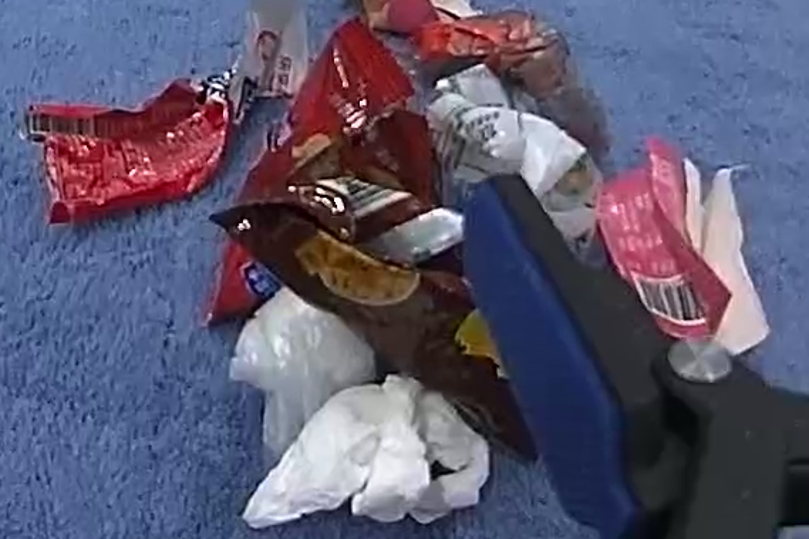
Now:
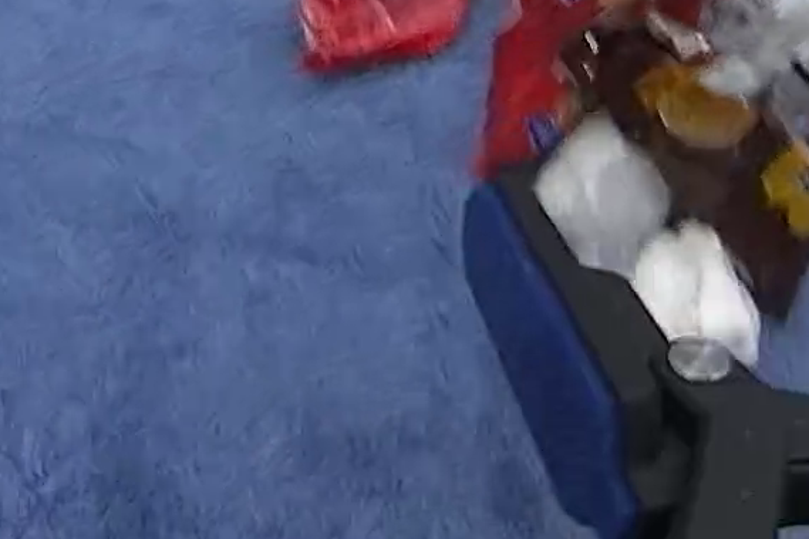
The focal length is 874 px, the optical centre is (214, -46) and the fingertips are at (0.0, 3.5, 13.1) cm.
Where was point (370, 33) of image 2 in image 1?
[123, 180]
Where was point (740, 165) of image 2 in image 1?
[438, 320]
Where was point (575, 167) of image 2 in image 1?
[265, 324]
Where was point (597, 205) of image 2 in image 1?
[284, 361]
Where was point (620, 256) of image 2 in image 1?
[304, 405]
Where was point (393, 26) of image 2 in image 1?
[152, 169]
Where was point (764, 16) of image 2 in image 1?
[475, 157]
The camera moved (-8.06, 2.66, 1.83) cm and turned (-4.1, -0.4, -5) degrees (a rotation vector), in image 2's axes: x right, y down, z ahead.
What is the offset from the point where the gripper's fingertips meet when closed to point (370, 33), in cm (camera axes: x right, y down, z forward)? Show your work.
Same point in image 1: (123, 180)
Lens distortion: small
Without the rotation = (123, 180) rotated by (4.1, 0.4, 5) degrees = (114, 106)
Parallax in x = 114 - 370 = -256 px
Pixels from centre = 114 - 214 = -100 px
Depth = (focal length * move right - pixels from centre * move ahead) / parallax = (874 * (-8.06) - (-100) * 1.83) / (-256) = (-7044.44 - (-183)) / (-256) = -6861.44 / (-256) = 26.8 cm
Right of the camera = (x - centre x) * depth / focal length = (370 - 214) * 26.8 / 874 = 4.8 cm
Down from the camera = (y - centre y) * depth / focal length = (33 - (-46)) * 26.8 / 874 = 2.4 cm
From the fingertips = (right, down, depth) - fingertips = (4.8, 2.4, 26.8) - (0.0, 3.5, 13.1) = (4.8, -1.1, 13.7) cm
Would closing now pinch that exact spot? no
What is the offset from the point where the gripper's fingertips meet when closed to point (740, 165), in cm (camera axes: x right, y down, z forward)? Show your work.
Same point in image 1: (438, 320)
Lens distortion: too large to triangulate
Depth ≈ 17.7 cm
Right of the camera ≈ 12.6 cm
Down from the camera ≈ 5.0 cm
From the fingertips = (right, down, depth) - fingertips = (12.6, 5.0, 17.7) - (0.0, 3.5, 13.1) = (12.6, 1.5, 4.6) cm
Would closing now pinch that exact spot? no
